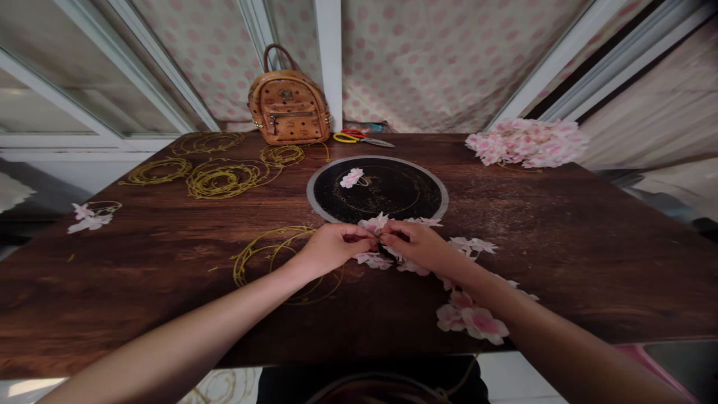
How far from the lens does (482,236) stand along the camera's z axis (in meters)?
0.317

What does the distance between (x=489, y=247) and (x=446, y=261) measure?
5.21 inches

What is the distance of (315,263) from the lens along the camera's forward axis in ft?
0.671

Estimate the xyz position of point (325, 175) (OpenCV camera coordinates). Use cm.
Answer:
(-6.2, -8.0, 43.0)

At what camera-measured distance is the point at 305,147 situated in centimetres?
52.5

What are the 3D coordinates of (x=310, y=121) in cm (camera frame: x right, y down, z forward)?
(-10.7, -27.6, 46.8)

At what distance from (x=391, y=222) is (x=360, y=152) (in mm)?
336

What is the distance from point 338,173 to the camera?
1.432 ft

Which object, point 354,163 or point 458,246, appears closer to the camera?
point 458,246

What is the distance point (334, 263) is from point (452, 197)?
1.044 feet

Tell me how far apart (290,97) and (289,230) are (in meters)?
0.433

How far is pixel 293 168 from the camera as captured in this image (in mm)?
442

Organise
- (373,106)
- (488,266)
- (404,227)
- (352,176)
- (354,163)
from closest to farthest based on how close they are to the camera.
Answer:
(404,227), (488,266), (352,176), (354,163), (373,106)

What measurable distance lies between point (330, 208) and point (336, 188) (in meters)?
0.071

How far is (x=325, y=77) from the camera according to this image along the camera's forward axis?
464 mm

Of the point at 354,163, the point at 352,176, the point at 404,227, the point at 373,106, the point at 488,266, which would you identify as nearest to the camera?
the point at 404,227

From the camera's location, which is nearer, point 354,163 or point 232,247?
point 232,247

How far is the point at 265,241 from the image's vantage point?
0.299 m

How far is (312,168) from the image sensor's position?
17.66 inches

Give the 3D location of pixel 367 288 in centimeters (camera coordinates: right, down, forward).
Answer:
(2.3, 16.8, 25.1)

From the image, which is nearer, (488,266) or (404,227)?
(404,227)

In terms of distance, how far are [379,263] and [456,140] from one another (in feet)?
2.000

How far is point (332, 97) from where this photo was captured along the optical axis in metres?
0.510
